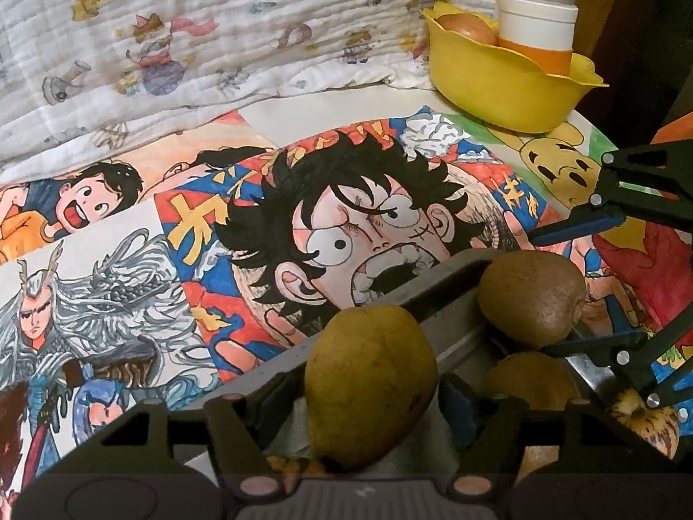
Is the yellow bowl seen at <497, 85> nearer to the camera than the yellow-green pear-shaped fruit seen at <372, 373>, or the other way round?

yellow-green pear-shaped fruit

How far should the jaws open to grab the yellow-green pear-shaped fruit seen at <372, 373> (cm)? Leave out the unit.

5

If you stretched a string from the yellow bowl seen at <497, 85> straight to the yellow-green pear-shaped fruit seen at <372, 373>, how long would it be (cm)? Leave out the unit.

30

